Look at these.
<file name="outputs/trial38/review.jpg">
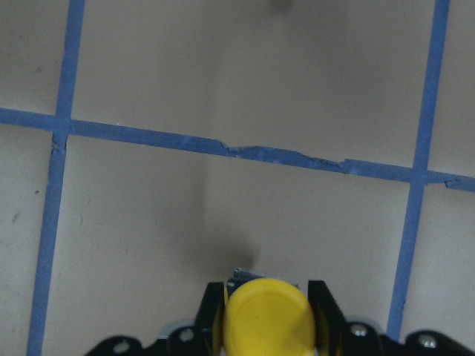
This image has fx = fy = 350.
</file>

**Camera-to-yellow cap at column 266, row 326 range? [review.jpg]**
Roughly 0.141 metres

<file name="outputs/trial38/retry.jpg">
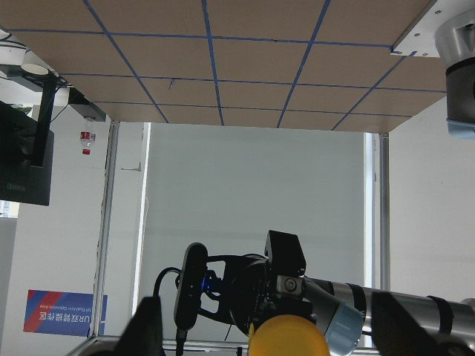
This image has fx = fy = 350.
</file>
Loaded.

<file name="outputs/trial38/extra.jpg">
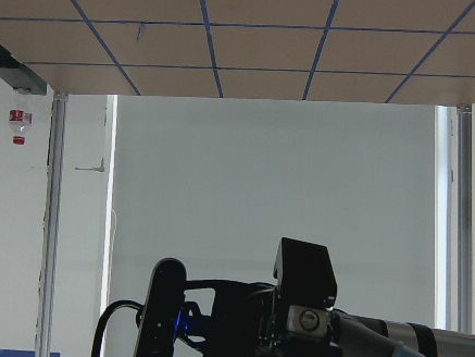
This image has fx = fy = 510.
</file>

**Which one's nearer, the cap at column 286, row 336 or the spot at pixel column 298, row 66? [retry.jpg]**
The cap at column 286, row 336

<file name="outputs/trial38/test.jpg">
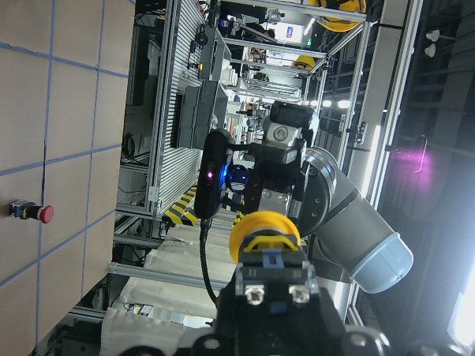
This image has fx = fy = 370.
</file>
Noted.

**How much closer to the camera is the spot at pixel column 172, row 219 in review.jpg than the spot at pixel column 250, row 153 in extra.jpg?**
2.358 metres

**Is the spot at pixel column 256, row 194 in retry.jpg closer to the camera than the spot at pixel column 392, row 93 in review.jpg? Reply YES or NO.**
NO

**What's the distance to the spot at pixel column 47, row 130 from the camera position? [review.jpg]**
Roughly 0.223 metres

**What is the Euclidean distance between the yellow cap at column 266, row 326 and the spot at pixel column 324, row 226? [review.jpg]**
Roughly 0.104 metres

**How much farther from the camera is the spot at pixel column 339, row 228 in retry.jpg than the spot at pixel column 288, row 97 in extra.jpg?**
1.082 metres

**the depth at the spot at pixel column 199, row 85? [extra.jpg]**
Roughly 1.386 metres

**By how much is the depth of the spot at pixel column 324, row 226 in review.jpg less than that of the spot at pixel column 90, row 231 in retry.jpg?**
2.320 metres

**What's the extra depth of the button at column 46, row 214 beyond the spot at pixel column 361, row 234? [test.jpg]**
Roughly 0.347 metres

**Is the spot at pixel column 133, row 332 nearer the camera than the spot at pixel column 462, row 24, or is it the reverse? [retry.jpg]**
The spot at pixel column 133, row 332

